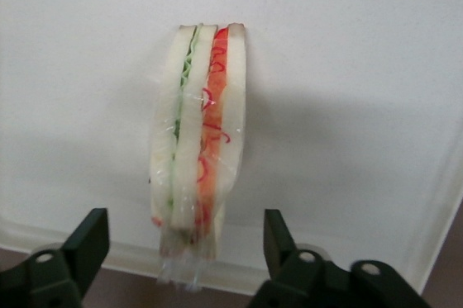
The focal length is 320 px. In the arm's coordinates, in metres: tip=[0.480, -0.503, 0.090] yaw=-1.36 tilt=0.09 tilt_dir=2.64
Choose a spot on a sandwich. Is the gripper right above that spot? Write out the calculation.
Sandwich: at (197, 149)
Going straight down, the gripper lands at: (189, 212)
Offset right in the image ~ 0.004 m
Offset up in the image ~ 0.032 m
Image right, in the arm's axes = (cos(yaw), sin(yaw)) = (cos(-1.36), sin(-1.36)) = (0.209, -0.978)
Image up, in the arm's axes = (-sin(yaw), cos(yaw)) = (0.978, 0.209)
Move = offset right * image right + offset up * image up = 0.004 * (0.209, -0.978) + 0.032 * (0.978, 0.209) = (0.032, 0.003) m
Goal = tip + move = (0.480, -0.503) + (0.032, 0.003) = (0.512, -0.500) m
Distance to move = sqrt(0.032**2 + 0.003**2) = 0.032 m
Lined up (within 0.02 m)? 0.032 >= 0.02, so no
